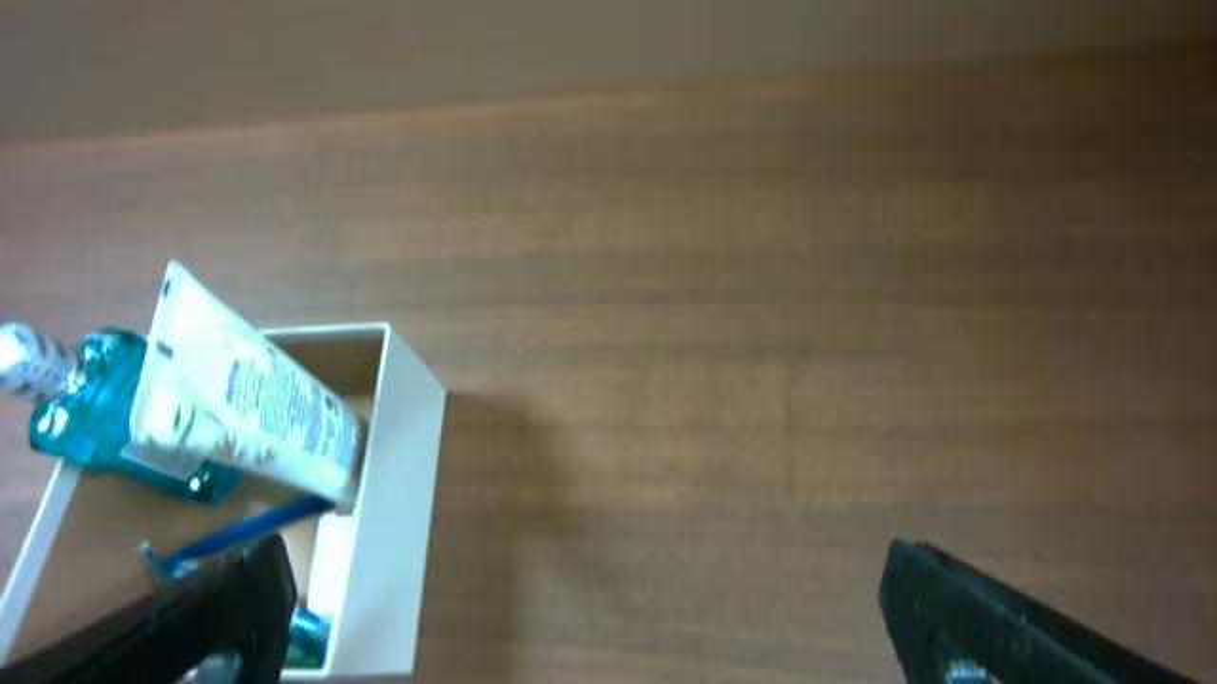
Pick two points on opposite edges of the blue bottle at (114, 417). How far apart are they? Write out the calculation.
Physical size ~ 7.6 cm
Endpoints: (99, 469), (140, 336)
Size in the image = sqrt((140 - 99)**2 + (469 - 336)**2) = 139 px
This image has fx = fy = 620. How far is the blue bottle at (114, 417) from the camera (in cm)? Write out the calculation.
Distance = focal length * physical size / size in the image = 620 * 7.6 / 139 = 33.9 cm
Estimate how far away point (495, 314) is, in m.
0.476
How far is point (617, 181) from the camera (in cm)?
52.4
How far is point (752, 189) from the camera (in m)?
0.503
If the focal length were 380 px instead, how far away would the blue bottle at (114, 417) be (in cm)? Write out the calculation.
Distance = focal length * physical size / size in the image = 380 * 7.6 / 139 = 20.8 cm
